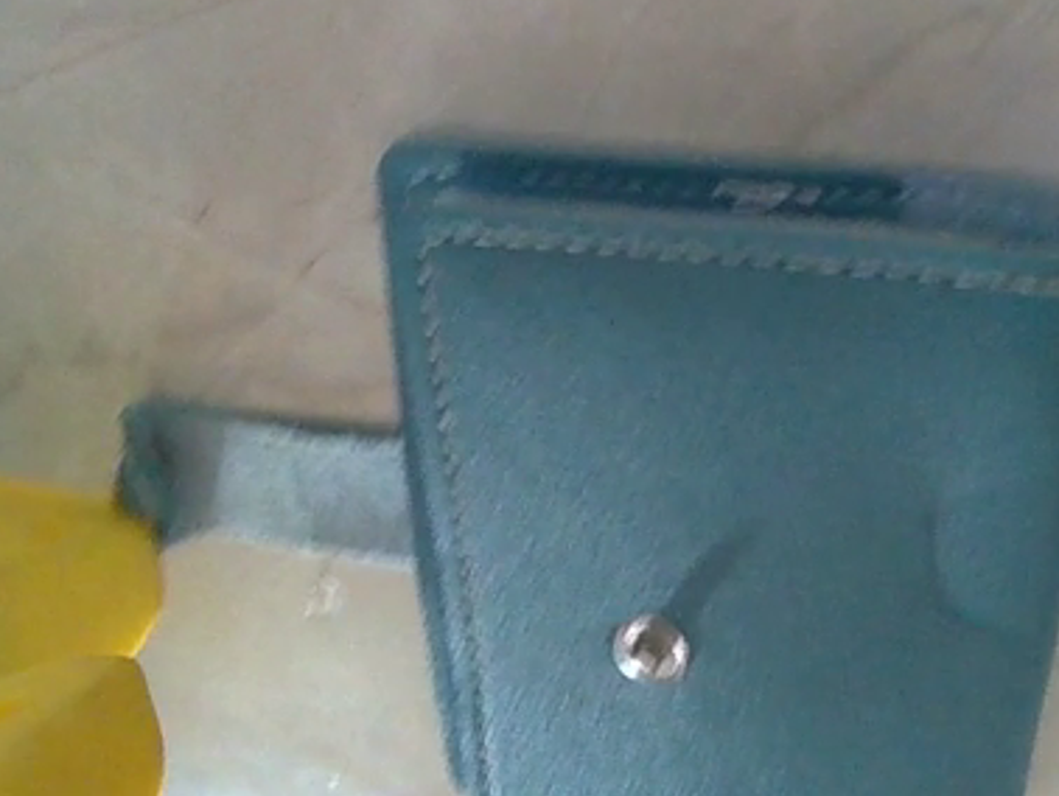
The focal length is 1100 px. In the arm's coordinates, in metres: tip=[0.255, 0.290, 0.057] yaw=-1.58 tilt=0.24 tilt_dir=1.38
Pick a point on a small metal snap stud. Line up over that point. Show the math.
Small metal snap stud: at (648, 648)
Going straight down, the gripper lands at: (698, 535)
Error right in the image ≈ -0.006 m
Error up in the image ≈ -0.017 m
Image right, in the arm's axes = (cos(yaw), sin(yaw)) = (cos(-1.58), sin(-1.58)) = (-0.009, -1.000)
Image up, in the arm's axes = (-sin(yaw), cos(yaw)) = (1.000, -0.009)
Move = error right × image right + error up × image up = -0.006 × (-0.009, -1.000) + (-0.017) × (1.000, -0.009) = (-0.017, 0.006) m
Goal = tip + move = (0.255, 0.290) + (-0.017, 0.006) = (0.238, 0.296) m
Length of the move = √((-0.017)² + 0.006²) = 0.018 m
Already lined up (within 0.02 m)? 0.018 < 0.02, so yes
